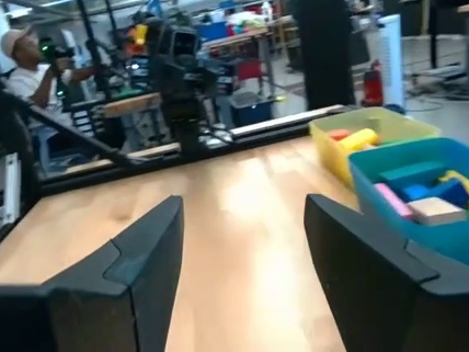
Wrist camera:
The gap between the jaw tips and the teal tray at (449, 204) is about 306 millimeters.
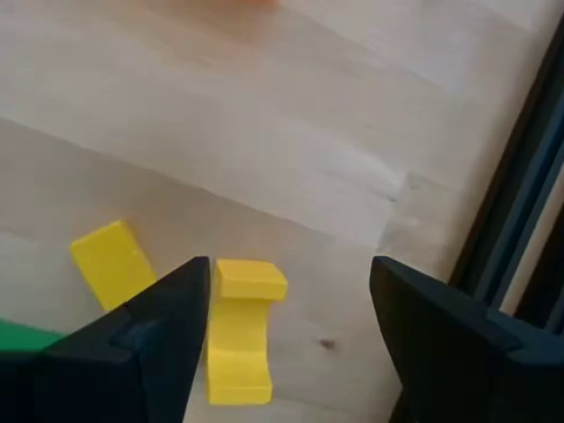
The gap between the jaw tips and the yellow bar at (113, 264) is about 93 millimeters.
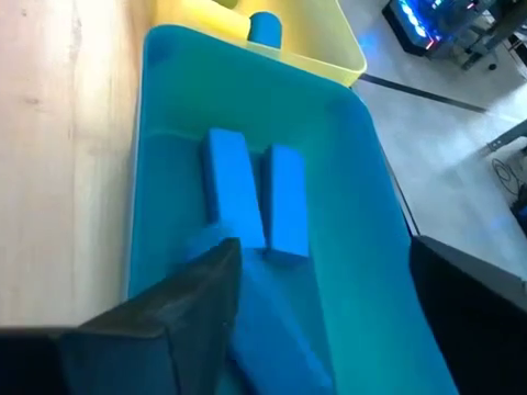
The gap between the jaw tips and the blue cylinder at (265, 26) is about 214 millimeters.
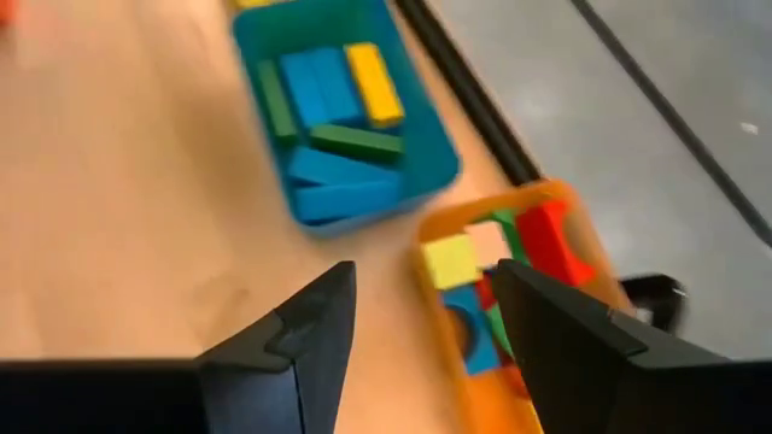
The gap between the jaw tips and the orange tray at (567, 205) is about 217 millimeters.
